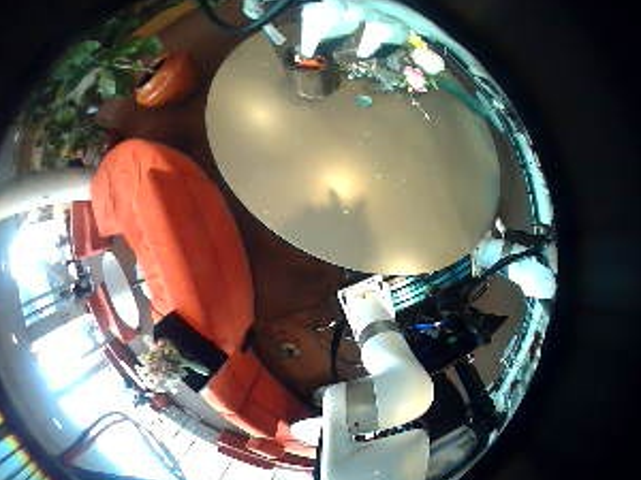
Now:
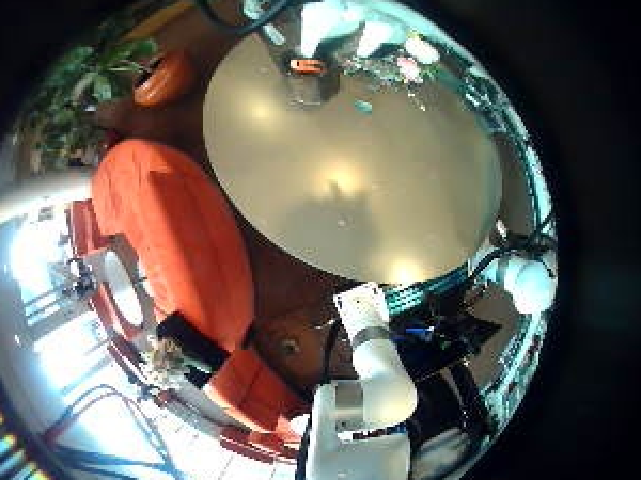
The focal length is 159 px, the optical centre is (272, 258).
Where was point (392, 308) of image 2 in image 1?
[396, 304]
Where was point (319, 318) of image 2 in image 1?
[320, 320]
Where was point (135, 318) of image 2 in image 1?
[132, 321]
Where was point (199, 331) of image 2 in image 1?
[197, 332]
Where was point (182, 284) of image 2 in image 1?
[181, 284]
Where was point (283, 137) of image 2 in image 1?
[285, 133]
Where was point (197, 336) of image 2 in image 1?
[195, 336]
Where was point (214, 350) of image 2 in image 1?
[213, 352]
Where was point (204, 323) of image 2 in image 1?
[202, 323]
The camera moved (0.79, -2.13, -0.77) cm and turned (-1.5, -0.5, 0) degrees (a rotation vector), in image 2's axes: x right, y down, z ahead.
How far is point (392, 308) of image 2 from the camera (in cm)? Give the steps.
Match in image 1: (396, 304)
Lens distortion: too large to triangulate
Depth by eye ≈ 38.3 cm
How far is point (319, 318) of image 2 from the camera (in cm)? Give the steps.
Match in image 1: (320, 320)
Lens distortion: small
Without the rotation = (320, 320) rotated by (1.5, 0.5, 0) degrees = (321, 315)
Parallax in y = 315 − 318 = -3 px, too small to triangulate
Depth by eye ≈ 118.8 cm
